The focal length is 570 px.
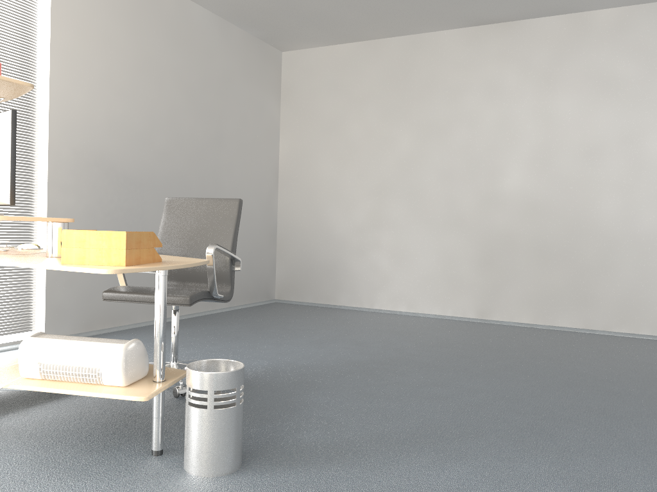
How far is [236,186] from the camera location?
6.07 metres

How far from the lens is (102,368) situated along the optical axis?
2.05 m

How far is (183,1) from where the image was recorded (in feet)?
17.2

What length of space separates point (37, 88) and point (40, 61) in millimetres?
206

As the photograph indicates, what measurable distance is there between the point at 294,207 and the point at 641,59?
380 centimetres

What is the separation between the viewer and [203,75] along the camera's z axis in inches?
217

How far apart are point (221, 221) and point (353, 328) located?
2168 mm

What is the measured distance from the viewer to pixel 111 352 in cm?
204

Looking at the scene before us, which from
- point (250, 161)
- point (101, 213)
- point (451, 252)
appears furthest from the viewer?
point (250, 161)

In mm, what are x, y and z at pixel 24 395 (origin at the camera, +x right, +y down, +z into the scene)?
(-1520, 749, 2846)

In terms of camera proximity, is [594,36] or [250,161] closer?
[594,36]

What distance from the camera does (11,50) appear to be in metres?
3.85

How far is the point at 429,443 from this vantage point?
7.75 ft

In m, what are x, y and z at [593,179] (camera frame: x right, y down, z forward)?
(2.46, -0.62, 5.28)

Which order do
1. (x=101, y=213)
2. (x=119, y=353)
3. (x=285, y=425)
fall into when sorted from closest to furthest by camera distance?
(x=119, y=353)
(x=285, y=425)
(x=101, y=213)

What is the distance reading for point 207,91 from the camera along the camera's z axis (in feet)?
18.3

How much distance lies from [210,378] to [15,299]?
266cm

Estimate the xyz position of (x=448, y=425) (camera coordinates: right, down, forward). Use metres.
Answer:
(0.55, 0.82, 2.59)

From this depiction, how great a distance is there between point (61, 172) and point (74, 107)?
50 centimetres

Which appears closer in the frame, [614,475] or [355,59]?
[614,475]

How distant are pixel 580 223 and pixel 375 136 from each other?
229cm

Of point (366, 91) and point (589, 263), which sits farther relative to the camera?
point (366, 91)

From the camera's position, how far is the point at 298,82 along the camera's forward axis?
21.9ft
